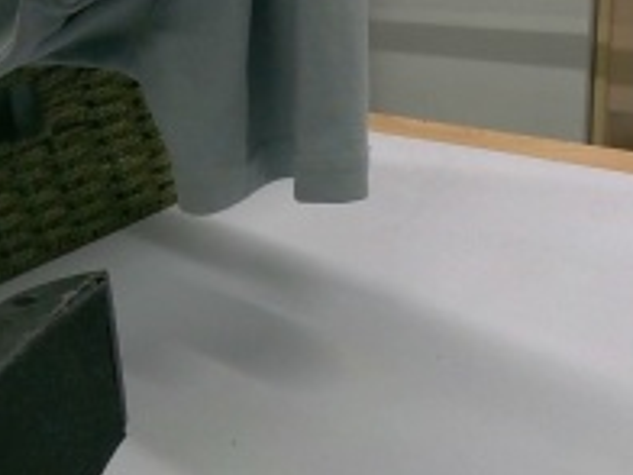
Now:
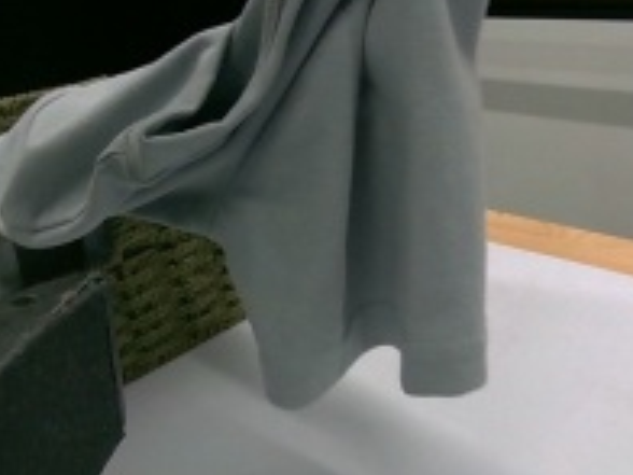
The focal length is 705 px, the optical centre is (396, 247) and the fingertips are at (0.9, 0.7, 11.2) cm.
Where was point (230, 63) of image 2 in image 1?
out of view
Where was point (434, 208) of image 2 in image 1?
[319, 34]
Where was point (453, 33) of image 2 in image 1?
out of view
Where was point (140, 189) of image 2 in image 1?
[64, 17]
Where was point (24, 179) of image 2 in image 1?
out of view
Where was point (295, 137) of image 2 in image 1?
out of view
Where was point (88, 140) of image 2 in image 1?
out of view
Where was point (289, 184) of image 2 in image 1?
[196, 15]
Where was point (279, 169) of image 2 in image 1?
[188, 3]
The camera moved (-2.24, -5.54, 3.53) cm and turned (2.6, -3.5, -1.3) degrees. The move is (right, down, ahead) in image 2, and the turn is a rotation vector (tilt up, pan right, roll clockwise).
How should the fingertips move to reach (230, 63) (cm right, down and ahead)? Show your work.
In image 1: out of view, so can't triangulate
Depth ≈ 25.5 cm
Right of the camera = (x - centre x) * depth / focal length = (230 - 396) * 25.5 / 705 = -6.0 cm
Down from the camera = (y - centre y) * depth / focal length = (63 - 247) * 25.5 / 705 = -6.7 cm
Offset = (right, down, depth) - fingertips = (-6.0, -6.7, 25.5) - (0.9, 0.7, 11.2) = (-6.9, -7.4, 14.3) cm
Would the fingertips close on that exact spot? no
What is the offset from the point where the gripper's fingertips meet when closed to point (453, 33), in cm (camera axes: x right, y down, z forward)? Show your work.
In image 1: out of view, so can't triangulate
Depth ≈ 20.8 cm
Right of the camera = (x - centre x) * depth / focal length = (453 - 396) * 20.8 / 705 = 1.7 cm
Down from the camera = (y - centre y) * depth / focal length = (33 - 247) * 20.8 / 705 = -6.3 cm
Offset = (right, down, depth) - fingertips = (1.7, -6.3, 20.8) - (0.9, 0.7, 11.2) = (0.8, -7.0, 9.6) cm
Would the fingertips close on that exact spot? no
